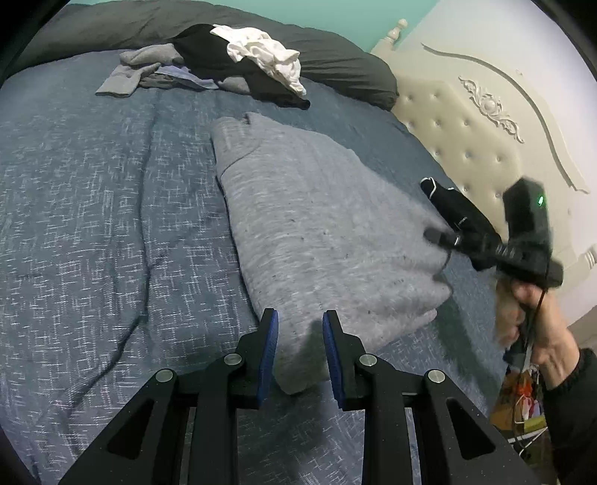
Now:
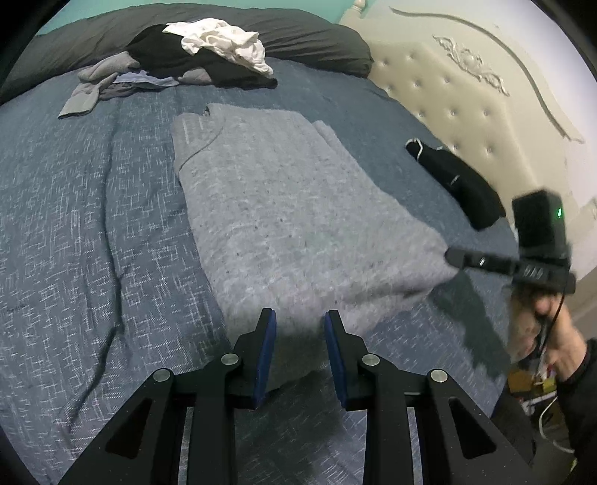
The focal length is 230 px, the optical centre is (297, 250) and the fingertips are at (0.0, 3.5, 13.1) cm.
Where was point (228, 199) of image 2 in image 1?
[274, 208]
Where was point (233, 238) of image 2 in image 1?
[280, 246]
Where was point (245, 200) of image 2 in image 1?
[291, 210]
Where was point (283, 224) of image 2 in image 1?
[326, 236]
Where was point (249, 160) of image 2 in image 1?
[291, 171]
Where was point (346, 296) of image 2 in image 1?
[377, 308]
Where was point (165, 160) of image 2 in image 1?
[205, 162]
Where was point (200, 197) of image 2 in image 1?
[245, 203]
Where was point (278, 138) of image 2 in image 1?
[315, 154]
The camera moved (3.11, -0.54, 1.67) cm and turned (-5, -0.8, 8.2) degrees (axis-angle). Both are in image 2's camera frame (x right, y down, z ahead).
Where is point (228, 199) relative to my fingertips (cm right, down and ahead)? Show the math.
Match in image 1: (274, 208)
Lens distortion: too large to triangulate
Estimated depth ≈ 16.6 cm
Right of the camera ≈ -5.3 cm
Down from the camera ≈ -3.9 cm
From the fingertips = (right, down, depth) - fingertips = (-5.3, -3.9, 16.6) - (0.0, 3.5, 13.1) = (-5.3, -7.4, 3.5) cm
Between the fingers? no
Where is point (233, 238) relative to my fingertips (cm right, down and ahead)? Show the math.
Match in image 1: (280, 246)
Lens distortion: small
With the camera's turn undone = (280, 246) rotated by (5, 0.8, -8.2) degrees = (281, 228)
Parallax in x = 281 - 233 = 48 px
Pixels from centre = 281 - 297 = -16 px
Depth = (focal length · move right - pixels from centre · move ahead) / parallax = (230 · 3.11 - (-16) · 1.67) / 48 = (715.3 - (-26.72)) / 48 = 742.02 / 48 = 15.5 cm
Right of the camera ≈ -4.5 cm
Down from the camera ≈ -0.9 cm
From the fingertips = (right, down, depth) - fingertips = (-4.5, -0.9, 15.5) - (0.0, 3.5, 13.1) = (-4.5, -4.4, 2.4) cm
Between the fingers? no
